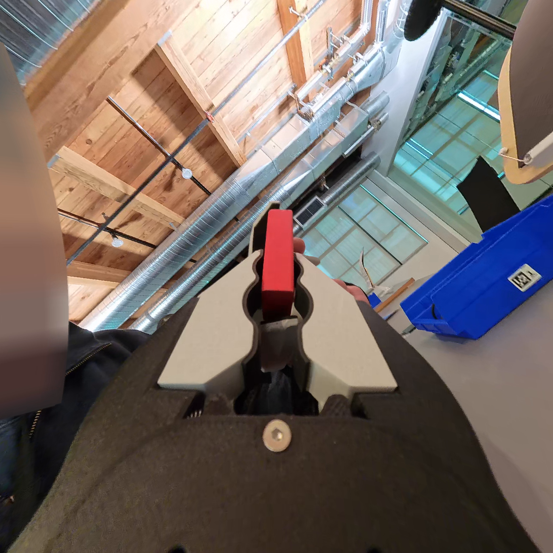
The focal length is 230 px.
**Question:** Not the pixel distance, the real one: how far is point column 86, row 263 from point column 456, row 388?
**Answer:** Roughly 390.1 cm

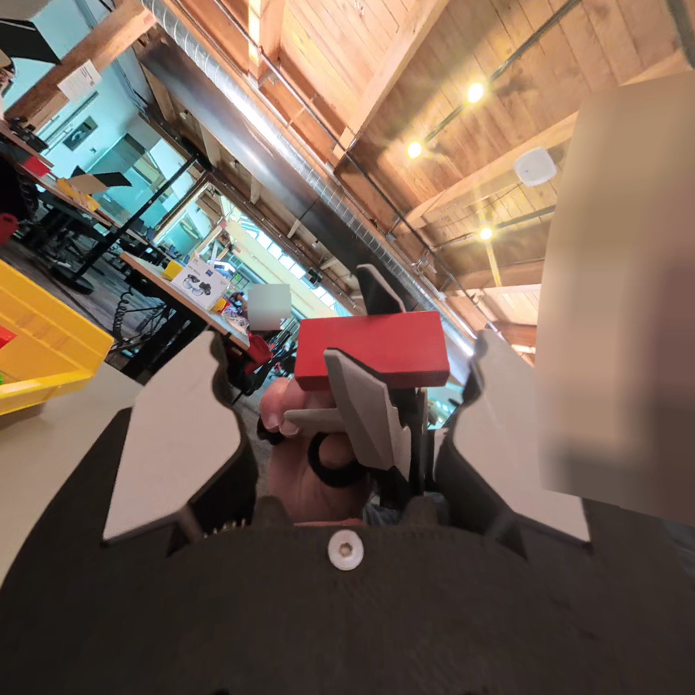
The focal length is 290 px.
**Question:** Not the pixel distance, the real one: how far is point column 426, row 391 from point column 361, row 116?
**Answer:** Roughly 352.6 cm

